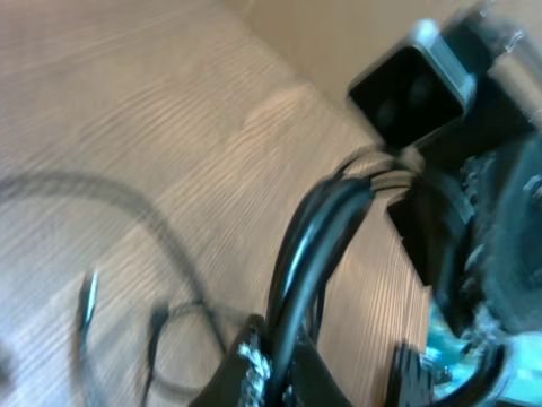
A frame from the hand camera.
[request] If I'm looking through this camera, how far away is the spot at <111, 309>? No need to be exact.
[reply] approximately 34 cm
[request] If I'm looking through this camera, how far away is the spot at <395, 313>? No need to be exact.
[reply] approximately 54 cm
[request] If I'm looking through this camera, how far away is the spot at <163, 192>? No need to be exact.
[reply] approximately 43 cm
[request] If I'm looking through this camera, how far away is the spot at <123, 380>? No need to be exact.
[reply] approximately 31 cm
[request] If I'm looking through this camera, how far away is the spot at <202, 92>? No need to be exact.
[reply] approximately 56 cm
